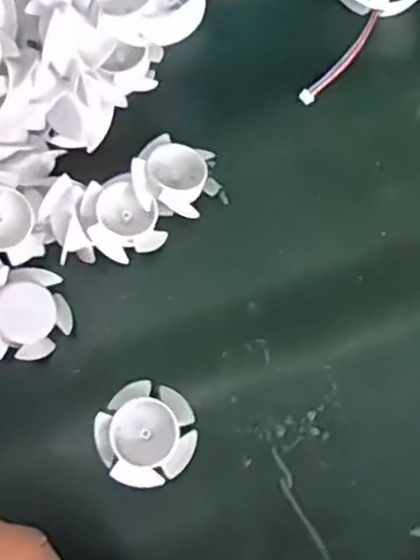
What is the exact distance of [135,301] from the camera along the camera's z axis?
0.311 meters

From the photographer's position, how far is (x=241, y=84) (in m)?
0.337

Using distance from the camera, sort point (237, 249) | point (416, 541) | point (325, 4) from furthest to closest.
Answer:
1. point (325, 4)
2. point (237, 249)
3. point (416, 541)

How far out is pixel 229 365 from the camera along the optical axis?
30.0 centimetres

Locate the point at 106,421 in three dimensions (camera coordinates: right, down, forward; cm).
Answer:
(-4.3, 5.8, 28.4)

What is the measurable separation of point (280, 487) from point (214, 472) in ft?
0.093

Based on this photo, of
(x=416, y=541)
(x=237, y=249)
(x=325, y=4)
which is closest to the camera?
(x=416, y=541)

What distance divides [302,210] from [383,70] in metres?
0.090

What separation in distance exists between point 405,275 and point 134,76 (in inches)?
6.38

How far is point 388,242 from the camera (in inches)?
12.56

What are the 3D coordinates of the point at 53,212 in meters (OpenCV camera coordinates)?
(-0.068, -0.029, 0.290)

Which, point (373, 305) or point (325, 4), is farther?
point (325, 4)

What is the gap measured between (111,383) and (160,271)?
5.6cm

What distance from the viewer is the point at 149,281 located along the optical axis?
1.029 ft

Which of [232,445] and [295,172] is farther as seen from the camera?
[295,172]

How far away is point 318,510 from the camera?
0.942 ft

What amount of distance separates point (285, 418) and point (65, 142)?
0.166 m

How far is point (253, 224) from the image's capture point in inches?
12.57

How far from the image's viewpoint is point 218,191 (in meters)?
0.319

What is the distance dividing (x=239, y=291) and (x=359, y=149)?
0.313 ft

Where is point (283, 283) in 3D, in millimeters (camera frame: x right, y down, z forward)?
(34, 2, 312)

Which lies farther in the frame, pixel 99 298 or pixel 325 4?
pixel 325 4

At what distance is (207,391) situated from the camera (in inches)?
11.79
